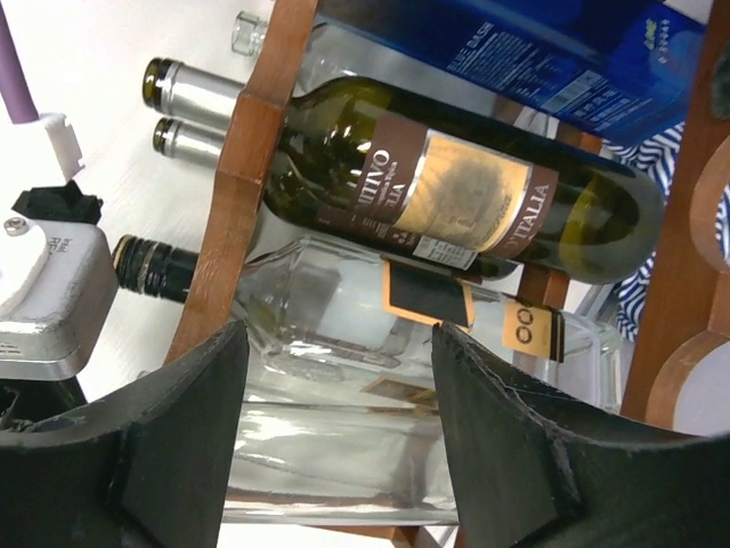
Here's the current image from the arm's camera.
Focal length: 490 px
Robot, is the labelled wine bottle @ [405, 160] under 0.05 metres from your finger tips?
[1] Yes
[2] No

2

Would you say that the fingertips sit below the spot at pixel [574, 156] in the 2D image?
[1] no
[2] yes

2

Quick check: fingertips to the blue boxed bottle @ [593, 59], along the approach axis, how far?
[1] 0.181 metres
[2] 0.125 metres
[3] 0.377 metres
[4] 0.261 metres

1

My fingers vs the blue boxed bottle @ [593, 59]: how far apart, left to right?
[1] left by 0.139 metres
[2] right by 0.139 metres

2

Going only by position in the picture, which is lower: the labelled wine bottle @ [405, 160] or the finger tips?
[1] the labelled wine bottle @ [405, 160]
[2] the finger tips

2

